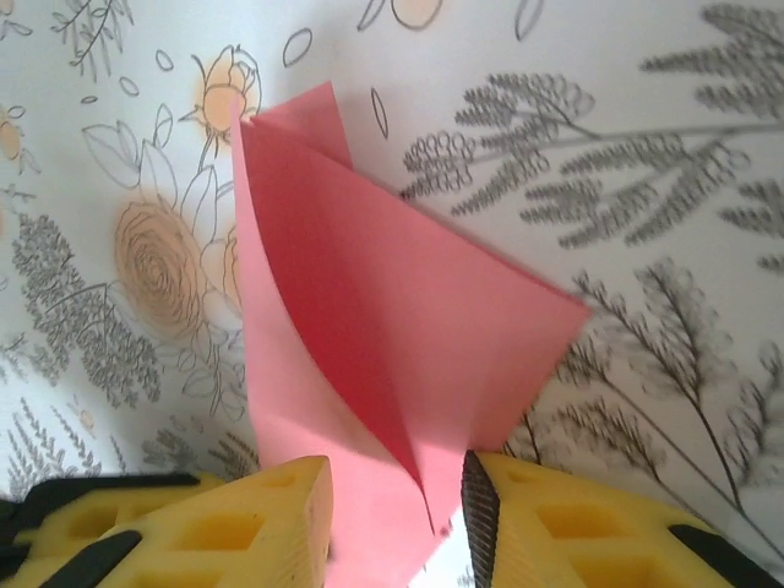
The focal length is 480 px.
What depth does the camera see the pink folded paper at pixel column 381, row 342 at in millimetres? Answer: 94 millimeters
